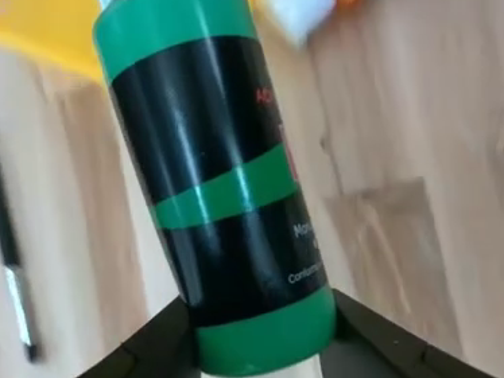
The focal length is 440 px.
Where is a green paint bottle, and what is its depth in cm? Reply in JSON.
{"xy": [214, 166], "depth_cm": 8.1}
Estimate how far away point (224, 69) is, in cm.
8.1
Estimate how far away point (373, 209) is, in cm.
17.9
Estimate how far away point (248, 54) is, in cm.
8.4
